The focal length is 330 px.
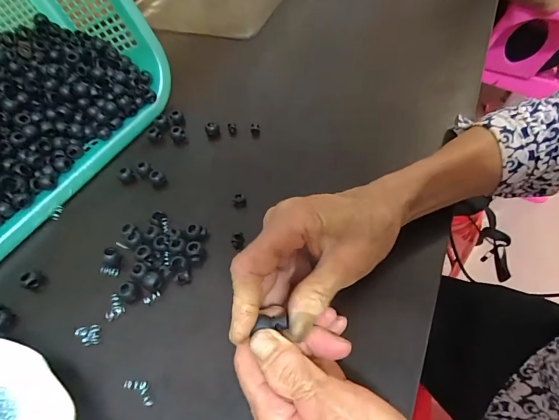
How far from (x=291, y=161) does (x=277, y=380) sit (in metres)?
0.28

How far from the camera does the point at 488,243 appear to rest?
0.70 meters

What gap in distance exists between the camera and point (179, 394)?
0.756 feet

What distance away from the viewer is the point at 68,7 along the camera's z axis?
1.229 feet

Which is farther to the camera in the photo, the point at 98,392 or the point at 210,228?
the point at 210,228

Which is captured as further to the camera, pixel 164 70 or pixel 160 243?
pixel 164 70

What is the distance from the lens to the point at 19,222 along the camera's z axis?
0.30 m

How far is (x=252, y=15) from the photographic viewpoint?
78.0 cm

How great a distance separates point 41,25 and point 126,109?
127mm

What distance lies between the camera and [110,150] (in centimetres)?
36.1

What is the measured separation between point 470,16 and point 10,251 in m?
0.72

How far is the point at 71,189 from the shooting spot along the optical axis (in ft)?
1.09

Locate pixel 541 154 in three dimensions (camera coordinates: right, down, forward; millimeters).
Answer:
(217, -46, 274)

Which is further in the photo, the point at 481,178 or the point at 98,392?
the point at 481,178

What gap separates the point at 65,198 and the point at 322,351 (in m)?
0.29

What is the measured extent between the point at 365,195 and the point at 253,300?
3.93 inches

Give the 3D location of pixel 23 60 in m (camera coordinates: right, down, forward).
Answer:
(-0.272, -0.159, 0.352)

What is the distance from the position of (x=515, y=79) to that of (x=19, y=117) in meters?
1.09

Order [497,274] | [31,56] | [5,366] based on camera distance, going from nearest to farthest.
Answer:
[5,366]
[31,56]
[497,274]

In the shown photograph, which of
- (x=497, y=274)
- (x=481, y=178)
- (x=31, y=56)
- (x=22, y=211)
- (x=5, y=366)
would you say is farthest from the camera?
(x=497, y=274)

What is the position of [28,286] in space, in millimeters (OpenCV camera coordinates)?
(-211, 64, 278)

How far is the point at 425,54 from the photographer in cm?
59.7

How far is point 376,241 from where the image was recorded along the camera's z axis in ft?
0.67
